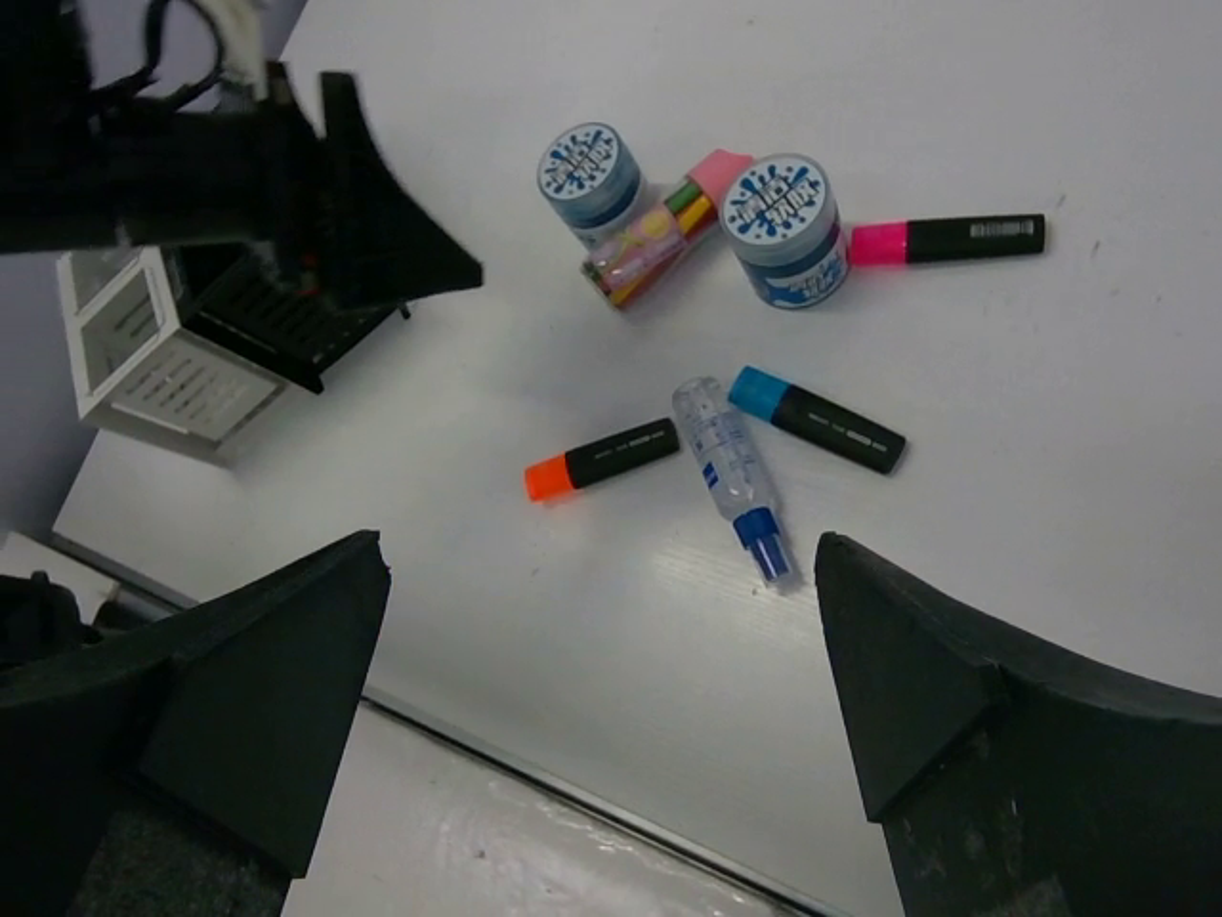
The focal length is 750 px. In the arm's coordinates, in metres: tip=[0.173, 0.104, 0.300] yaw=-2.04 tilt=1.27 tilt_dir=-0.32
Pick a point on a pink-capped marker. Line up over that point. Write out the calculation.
Pink-capped marker: pixel (946, 239)
Going straight down, the gripper lands at: (851, 668)
Gap right in the image ≈ 0.079 m
Gap up in the image ≈ 0.233 m
Image right, in the arm's axes = (cos(yaw), sin(yaw)) = (cos(-2.04), sin(-2.04)) = (-0.452, -0.892)
Image up, in the arm's axes = (-sin(yaw), cos(yaw)) = (0.892, -0.452)
Move = gap right × image right + gap up × image up = 0.079 × (-0.452, -0.892) + 0.233 × (0.892, -0.452) = (0.172, -0.176) m
Goal = tip + move = (0.173, 0.104) + (0.172, -0.176) = (0.345, -0.072) m
Distance to move = √(0.172² + (-0.176)²) = 0.246 m
Lined up already (within 0.02 m)? 0.246 ≥ 0.02, so no
